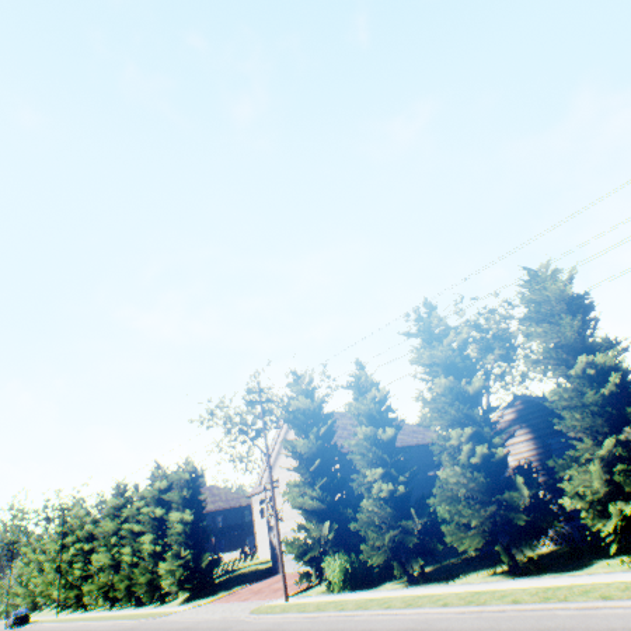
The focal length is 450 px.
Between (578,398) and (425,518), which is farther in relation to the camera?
(425,518)

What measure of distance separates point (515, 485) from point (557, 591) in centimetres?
465

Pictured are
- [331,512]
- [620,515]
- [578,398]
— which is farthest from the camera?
[331,512]

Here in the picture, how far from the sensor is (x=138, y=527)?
46216 millimetres

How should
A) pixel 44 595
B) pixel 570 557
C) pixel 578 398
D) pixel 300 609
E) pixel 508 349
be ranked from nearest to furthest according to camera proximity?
pixel 578 398
pixel 570 557
pixel 300 609
pixel 508 349
pixel 44 595

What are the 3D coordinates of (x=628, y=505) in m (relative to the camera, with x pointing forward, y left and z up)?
(13.70, -9.68, -5.87)

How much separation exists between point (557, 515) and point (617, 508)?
3.88 metres

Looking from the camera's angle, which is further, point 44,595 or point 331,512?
point 44,595

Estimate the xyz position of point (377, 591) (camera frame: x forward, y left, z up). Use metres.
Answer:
(20.97, -2.90, -12.42)

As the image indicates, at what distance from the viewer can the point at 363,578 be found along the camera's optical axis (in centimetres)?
2359

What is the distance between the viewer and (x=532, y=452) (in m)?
21.3

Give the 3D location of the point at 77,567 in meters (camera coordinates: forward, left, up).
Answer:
(57.42, 28.09, -30.02)

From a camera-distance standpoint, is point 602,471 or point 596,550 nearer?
point 602,471

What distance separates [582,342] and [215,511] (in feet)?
224

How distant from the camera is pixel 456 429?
18730 millimetres

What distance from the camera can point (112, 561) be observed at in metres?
49.0

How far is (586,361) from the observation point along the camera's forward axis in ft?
52.3

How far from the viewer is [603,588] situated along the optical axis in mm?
12556

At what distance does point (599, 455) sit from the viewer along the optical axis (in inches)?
600

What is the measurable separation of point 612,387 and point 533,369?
58.3m

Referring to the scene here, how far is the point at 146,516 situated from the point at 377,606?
33.1 meters

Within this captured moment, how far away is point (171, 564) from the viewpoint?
3803 cm

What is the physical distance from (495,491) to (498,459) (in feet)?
4.59
